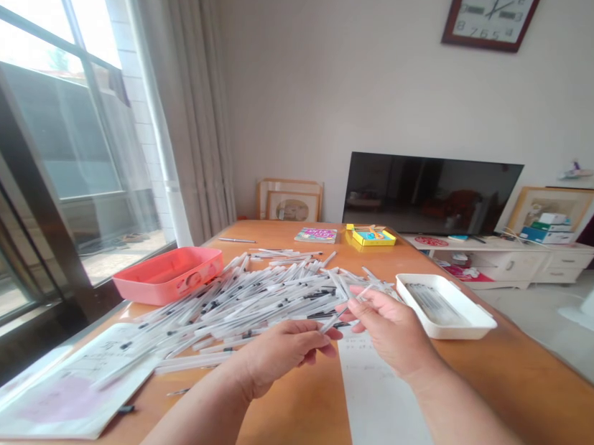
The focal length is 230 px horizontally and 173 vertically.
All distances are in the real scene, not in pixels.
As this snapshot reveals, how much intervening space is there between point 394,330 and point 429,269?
20.62 inches

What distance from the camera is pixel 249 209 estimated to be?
6.535ft

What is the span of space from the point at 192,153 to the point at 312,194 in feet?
2.935

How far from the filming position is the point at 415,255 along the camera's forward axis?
0.795 metres

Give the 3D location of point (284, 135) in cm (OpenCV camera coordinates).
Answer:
(-6.9, -70.9, 149.7)

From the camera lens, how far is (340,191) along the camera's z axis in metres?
1.618

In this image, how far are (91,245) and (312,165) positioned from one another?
9.437ft

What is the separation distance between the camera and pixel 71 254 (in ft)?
2.812

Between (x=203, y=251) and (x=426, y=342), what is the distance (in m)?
0.609

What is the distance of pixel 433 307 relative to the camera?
436mm

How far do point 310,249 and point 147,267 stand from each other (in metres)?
0.480

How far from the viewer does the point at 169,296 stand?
496mm

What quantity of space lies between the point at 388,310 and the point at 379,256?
0.559 metres

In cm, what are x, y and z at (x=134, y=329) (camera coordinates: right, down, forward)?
(-28.2, 24.9, 43.1)

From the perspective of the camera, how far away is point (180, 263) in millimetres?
671

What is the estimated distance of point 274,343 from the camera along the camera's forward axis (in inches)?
9.90

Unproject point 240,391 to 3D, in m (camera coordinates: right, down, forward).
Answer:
(-0.054, 0.218, 0.218)

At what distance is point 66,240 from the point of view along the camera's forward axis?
33.12 inches
